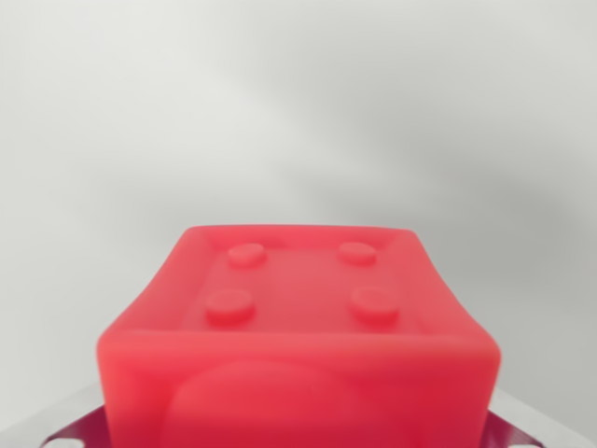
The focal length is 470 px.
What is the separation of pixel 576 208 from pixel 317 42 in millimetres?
136

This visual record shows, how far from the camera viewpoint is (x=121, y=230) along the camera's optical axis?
219mm

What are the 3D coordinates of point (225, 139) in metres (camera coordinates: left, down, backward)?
(0.035, -0.038, -0.207)

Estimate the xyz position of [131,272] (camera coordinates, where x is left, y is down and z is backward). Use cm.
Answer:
(8.2, 2.2, -22.5)

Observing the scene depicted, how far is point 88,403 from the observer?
8.6cm

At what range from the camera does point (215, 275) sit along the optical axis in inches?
3.36

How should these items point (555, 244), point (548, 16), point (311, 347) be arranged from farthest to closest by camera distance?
point (555, 244)
point (548, 16)
point (311, 347)

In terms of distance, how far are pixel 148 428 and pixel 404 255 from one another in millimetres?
56

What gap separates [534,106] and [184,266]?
0.574 feet

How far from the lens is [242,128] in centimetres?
20.5

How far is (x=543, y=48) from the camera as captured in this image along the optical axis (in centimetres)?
19.5

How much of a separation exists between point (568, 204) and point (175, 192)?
6.95 inches

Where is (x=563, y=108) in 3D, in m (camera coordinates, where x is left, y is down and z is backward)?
(-0.109, -0.049, -0.202)

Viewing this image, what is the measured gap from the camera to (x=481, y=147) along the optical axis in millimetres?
206

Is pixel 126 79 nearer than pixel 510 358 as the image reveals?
Yes

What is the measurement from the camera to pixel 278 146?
0.680ft

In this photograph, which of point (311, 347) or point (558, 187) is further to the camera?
point (558, 187)

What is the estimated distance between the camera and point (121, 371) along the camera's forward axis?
0.220 ft

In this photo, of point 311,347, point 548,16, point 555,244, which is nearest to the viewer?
point 311,347

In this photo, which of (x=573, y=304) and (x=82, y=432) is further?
(x=573, y=304)

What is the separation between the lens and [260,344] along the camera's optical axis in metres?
0.07

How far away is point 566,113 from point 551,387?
0.445ft
